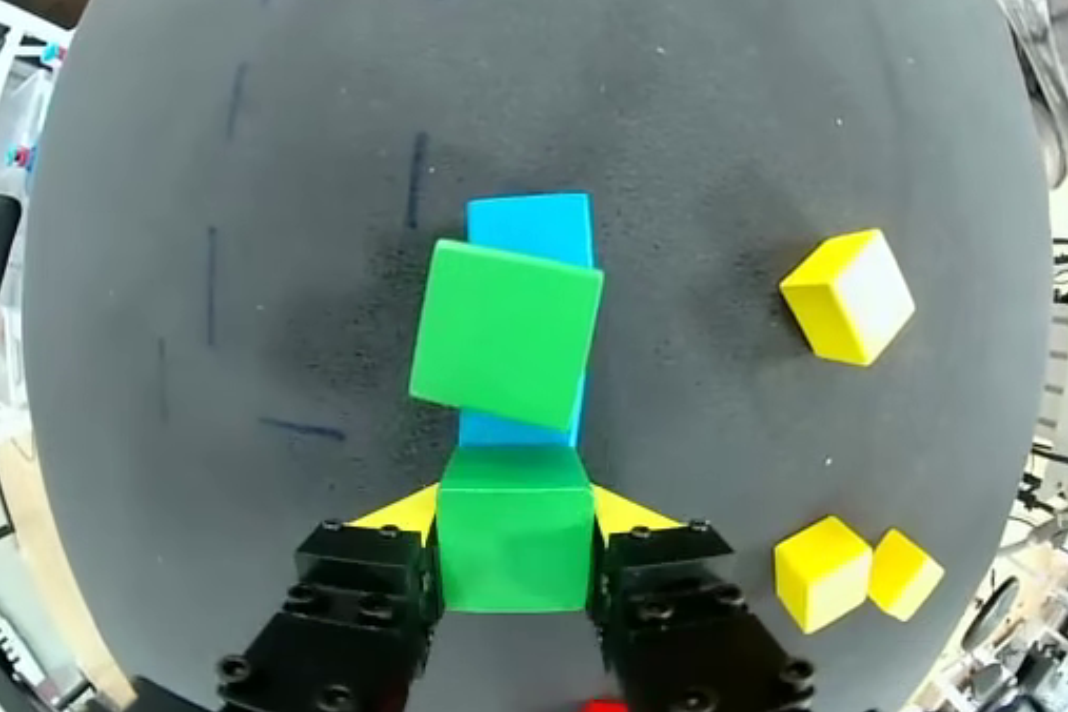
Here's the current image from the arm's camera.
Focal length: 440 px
i want the green cube seen at (508, 321) where the yellow cube seen at (852, 302) is. how far left/right, up/down and forward/back in camera terms?
(A) left: 10 centimetres, then up: 1 centimetre, then forward: 2 centimetres
(B) right: 10 centimetres, then up: 1 centimetre, then forward: 2 centimetres
Answer: (B) right: 10 centimetres, then up: 1 centimetre, then forward: 2 centimetres
Looking at this image, is the green cube seen at (508, 321) too wide for a gripper whose fingers open to 1 centimetre?
(A) No
(B) Yes
Answer: (B) Yes
